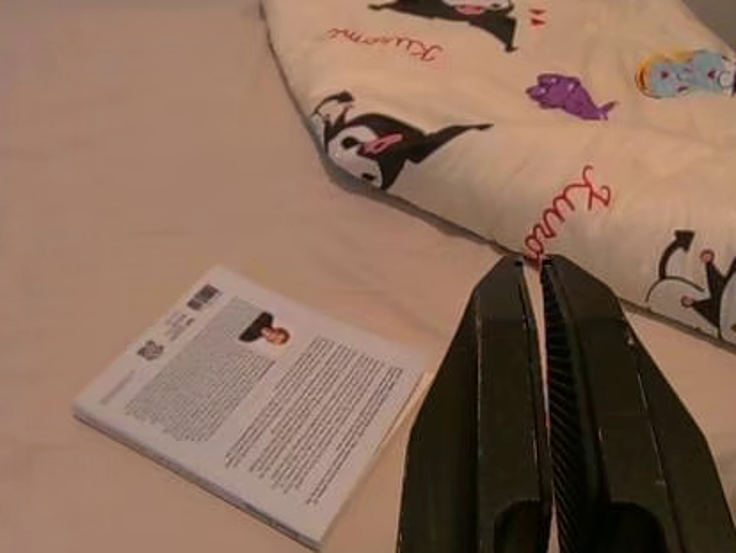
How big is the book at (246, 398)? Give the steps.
Real span ≈ 14.9 cm
Endpoints: (199, 484), (299, 305)
Apparent span = √((299 - 199)² + (484 - 305)²) = 205 px
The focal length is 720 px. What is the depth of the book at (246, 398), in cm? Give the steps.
Distance from the camera = focal length × real span / apparent span = 720 × 14.9 / 205 = 52.3 cm
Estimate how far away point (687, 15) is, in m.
1.107
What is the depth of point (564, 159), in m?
0.678
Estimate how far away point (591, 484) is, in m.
0.073
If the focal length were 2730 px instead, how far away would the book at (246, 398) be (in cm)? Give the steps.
Distance from the camera = focal length × real span / apparent span = 2730 × 14.9 / 205 = 198.4 cm
